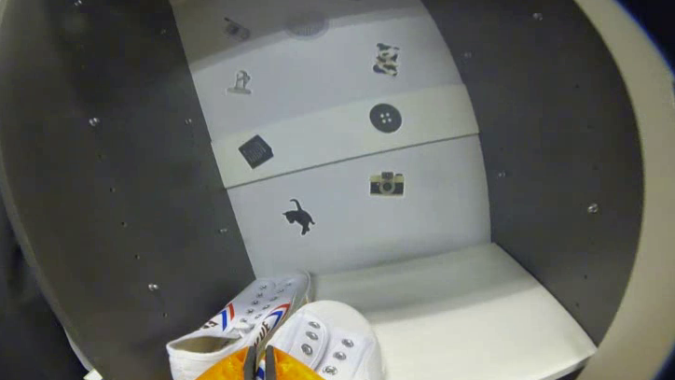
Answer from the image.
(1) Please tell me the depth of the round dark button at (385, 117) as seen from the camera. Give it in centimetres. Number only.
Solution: 37.2
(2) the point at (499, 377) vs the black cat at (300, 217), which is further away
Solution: black cat at (300, 217)
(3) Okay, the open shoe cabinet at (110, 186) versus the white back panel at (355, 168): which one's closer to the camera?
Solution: open shoe cabinet
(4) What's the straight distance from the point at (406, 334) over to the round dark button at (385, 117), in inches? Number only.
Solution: 11.0
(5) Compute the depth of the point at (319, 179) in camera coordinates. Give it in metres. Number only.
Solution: 0.389
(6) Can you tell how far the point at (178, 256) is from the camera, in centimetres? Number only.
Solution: 24.7
